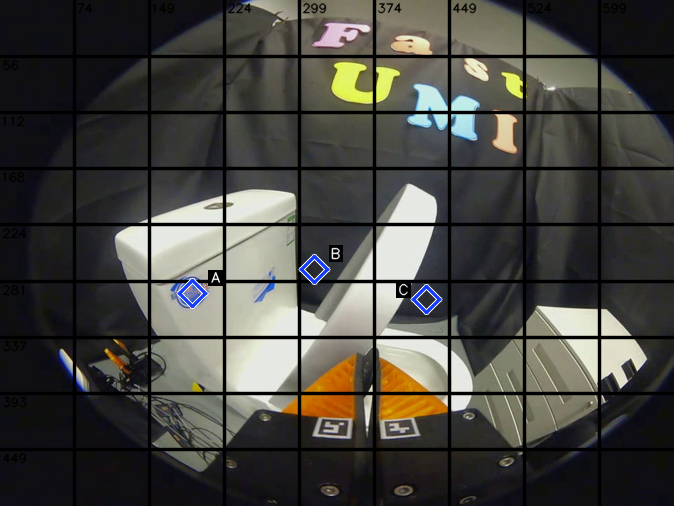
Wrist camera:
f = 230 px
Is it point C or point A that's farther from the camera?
Point C.
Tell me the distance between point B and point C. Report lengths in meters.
0.625 meters.
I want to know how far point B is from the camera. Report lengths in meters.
1.120 meters.
